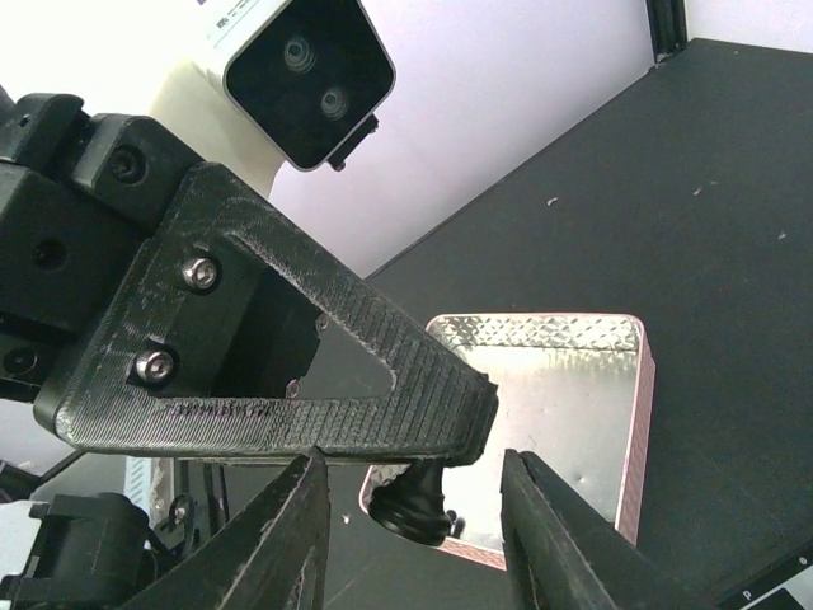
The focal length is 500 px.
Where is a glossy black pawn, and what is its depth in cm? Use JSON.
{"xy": [408, 505], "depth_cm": 8.8}
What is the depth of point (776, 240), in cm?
37.4
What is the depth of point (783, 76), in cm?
48.5
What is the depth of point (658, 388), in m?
0.346
